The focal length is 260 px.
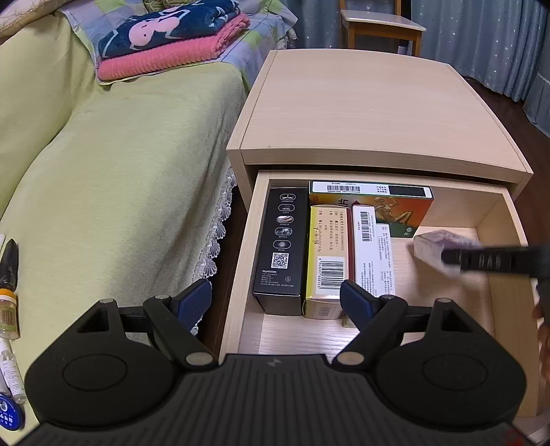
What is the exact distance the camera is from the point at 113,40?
1.914 feet

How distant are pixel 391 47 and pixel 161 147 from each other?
1773 mm

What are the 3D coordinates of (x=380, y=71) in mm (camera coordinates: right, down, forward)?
(189, -286, 383)

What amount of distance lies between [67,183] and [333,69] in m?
0.555

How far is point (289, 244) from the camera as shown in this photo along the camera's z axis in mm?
242

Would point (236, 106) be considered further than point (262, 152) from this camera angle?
Yes

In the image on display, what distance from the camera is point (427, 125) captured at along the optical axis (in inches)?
11.15

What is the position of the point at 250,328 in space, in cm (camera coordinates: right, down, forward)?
(-2.5, 9.4, 23.2)

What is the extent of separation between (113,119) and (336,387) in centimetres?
68.9

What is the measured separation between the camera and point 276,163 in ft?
0.946

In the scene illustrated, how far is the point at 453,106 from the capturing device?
307mm

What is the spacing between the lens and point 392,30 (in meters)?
0.978

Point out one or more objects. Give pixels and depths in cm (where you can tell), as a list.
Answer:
- black box [280,247]: 24.1 cm
- blue curtain [481,41]
- bed [102,154]: 41.7 cm
- drawer [508,274]
- small bottle [8,312]
- nightstand [361,113]: 30.6 cm

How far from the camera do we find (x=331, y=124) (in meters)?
0.296

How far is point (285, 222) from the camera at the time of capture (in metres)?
0.257

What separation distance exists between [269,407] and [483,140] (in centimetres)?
39.5

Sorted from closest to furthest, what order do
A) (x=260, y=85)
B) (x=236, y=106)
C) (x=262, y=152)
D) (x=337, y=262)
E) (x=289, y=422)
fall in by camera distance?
(x=289, y=422) → (x=337, y=262) → (x=262, y=152) → (x=260, y=85) → (x=236, y=106)

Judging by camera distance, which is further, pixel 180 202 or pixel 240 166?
pixel 180 202
